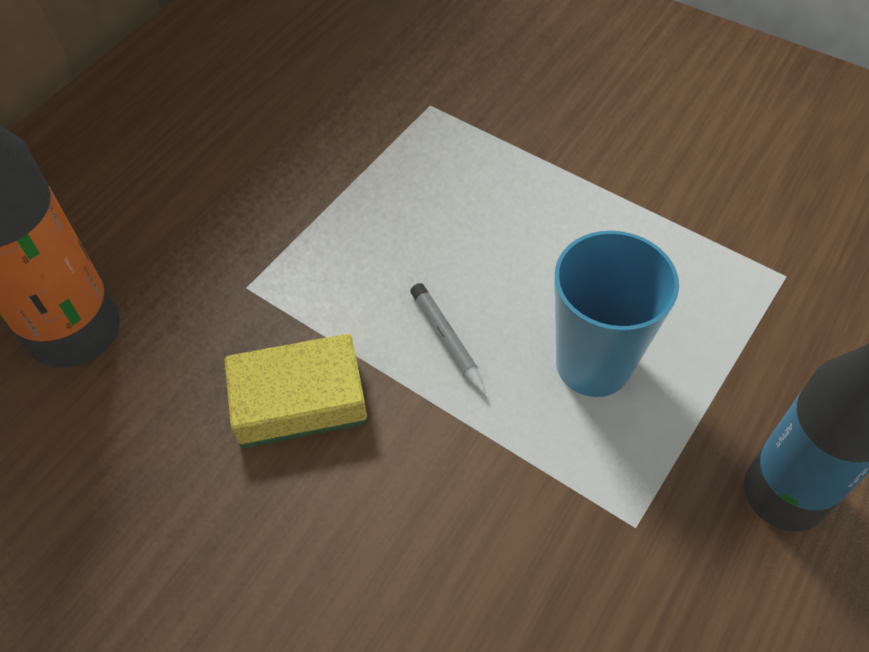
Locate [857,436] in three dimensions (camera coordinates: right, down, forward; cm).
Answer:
(24.1, 6.3, 49.8)

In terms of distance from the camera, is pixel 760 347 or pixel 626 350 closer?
pixel 626 350

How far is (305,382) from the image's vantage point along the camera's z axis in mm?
646

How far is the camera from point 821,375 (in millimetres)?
514

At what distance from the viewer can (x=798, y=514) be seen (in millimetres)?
590

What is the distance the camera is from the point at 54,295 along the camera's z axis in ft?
2.06

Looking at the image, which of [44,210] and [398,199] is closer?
[44,210]

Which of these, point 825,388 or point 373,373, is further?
point 373,373

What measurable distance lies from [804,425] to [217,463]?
406 millimetres

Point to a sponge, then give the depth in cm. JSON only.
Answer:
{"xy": [294, 390], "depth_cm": 64.3}

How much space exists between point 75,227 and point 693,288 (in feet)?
1.78

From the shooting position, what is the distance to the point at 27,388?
687 mm

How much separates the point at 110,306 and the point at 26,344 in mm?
68

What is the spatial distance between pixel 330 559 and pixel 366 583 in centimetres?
3.1

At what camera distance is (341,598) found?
1.944 feet

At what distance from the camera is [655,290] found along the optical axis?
0.63 meters

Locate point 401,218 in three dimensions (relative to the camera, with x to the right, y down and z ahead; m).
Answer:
(-0.029, -0.096, 0.778)

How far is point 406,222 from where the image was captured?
30.52 inches
